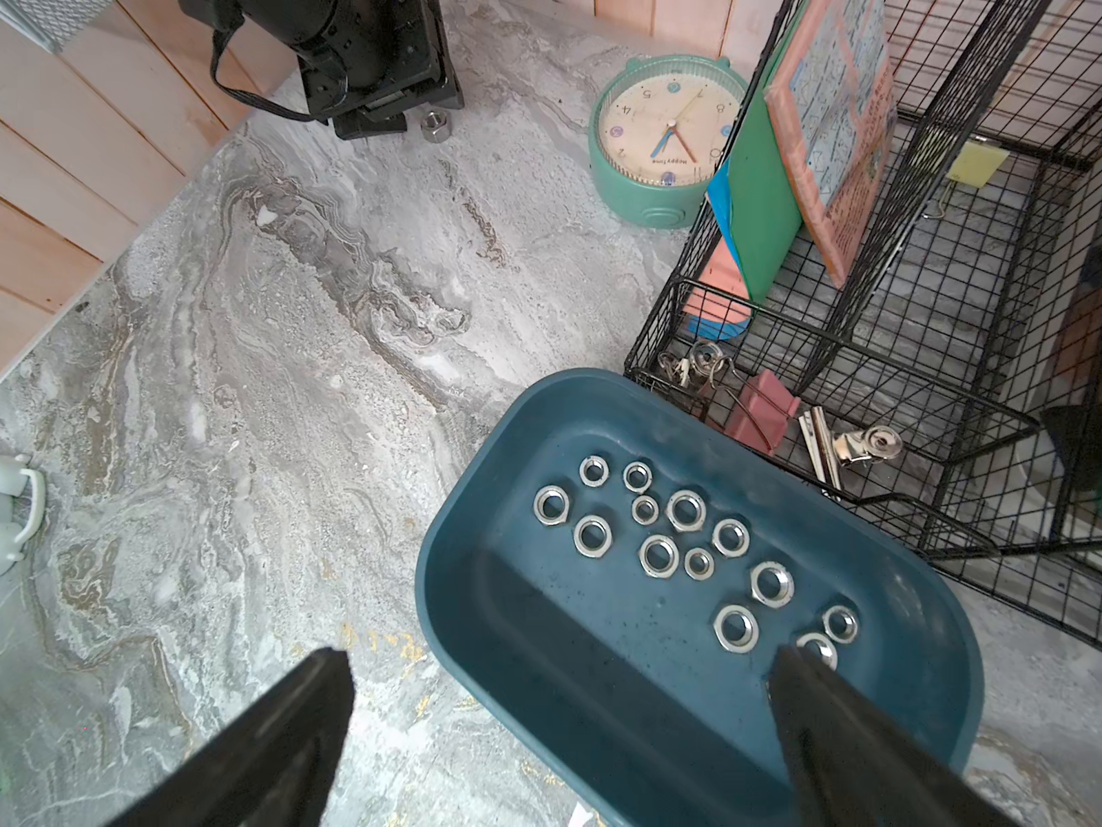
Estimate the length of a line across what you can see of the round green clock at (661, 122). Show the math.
Physical size ≈ 13.0 cm
Opposite edges: (622, 216), (689, 56)
Apparent size = √((689 - 622)² + (216 - 56)²) = 173 px
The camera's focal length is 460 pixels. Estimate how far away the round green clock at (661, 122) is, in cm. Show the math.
Distance from the camera = focal length · physical size / apparent size = 460 · 13.0 / 173 = 34.6 cm
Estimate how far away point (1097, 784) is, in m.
0.234
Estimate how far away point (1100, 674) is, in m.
0.247
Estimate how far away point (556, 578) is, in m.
0.289
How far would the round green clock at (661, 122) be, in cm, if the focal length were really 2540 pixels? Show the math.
Distance from the camera = focal length · physical size / apparent size = 2540 · 13.0 / 173 = 190.9 cm
